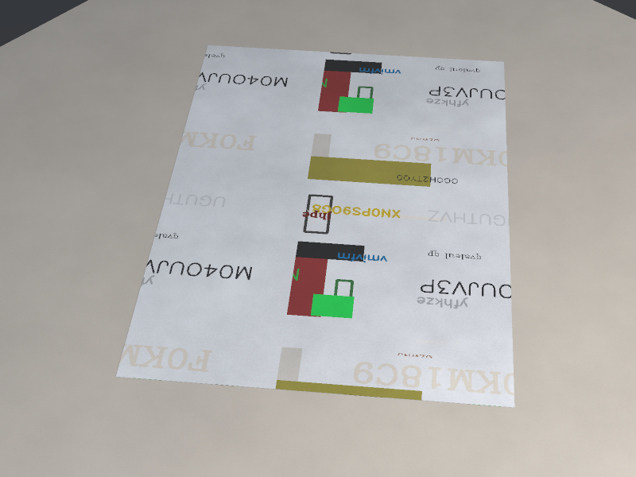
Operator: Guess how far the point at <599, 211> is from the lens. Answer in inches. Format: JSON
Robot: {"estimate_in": 27}
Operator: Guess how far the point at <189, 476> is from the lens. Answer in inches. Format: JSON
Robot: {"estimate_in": 22}
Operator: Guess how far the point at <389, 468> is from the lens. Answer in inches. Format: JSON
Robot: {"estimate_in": 22}
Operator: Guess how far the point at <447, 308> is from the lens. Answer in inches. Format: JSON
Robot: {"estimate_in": 25}
